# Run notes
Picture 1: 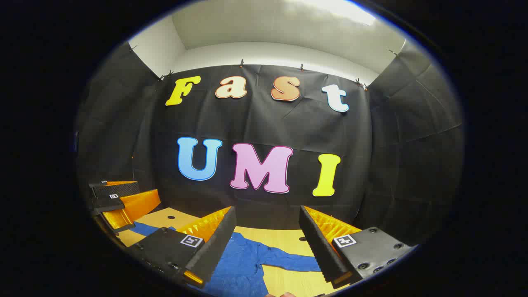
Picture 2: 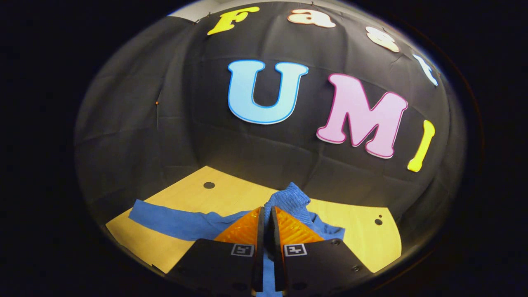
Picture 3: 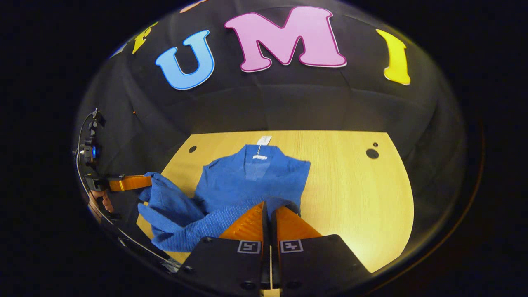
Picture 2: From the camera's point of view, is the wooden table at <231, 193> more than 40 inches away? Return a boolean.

false

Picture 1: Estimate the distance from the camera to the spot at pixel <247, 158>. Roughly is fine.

Approximately 30 inches.

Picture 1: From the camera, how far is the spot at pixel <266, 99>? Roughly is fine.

Somewhere near 32 inches.

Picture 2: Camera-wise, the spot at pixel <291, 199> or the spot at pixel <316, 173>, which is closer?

The spot at pixel <291, 199> is closer to the camera.

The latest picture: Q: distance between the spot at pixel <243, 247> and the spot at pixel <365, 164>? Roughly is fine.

It's about 19 inches.

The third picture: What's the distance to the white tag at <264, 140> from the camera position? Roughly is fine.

Close to 23 inches.

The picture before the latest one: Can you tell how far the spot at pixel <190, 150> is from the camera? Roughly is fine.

About 24 inches from the camera.

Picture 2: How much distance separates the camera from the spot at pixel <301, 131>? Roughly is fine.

19 inches.

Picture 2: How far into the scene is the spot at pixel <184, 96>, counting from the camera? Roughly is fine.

It's roughly 20 inches from the lens.

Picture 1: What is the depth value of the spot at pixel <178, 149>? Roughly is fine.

Roughly 30 inches.

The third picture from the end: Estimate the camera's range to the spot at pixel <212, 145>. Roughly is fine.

Depth: 31 inches.

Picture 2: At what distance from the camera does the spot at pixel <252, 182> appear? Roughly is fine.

Somewhere near 26 inches.

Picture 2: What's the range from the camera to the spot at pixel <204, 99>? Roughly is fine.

Its depth is about 21 inches.

